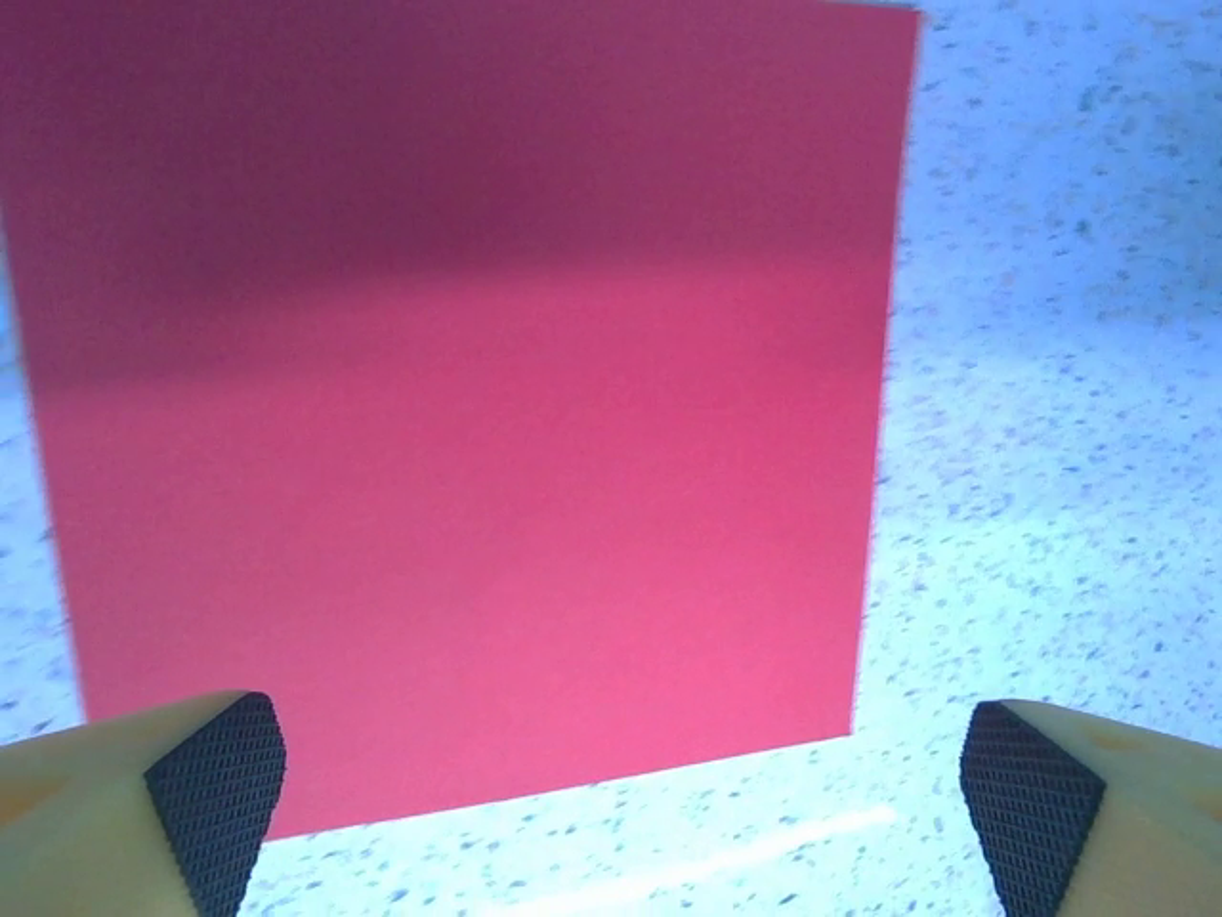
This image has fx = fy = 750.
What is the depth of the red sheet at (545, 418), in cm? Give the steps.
Real size ≈ 18.7 cm
Opposite edges: (37, 418), (877, 418)
Size in the image = 877 − 37 = 840 px
Depth = focal length × real size / size in the image = 750 × 18.7 / 840 = 16.7 cm
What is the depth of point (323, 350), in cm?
15.3
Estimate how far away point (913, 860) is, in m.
0.235
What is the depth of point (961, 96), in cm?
18.0
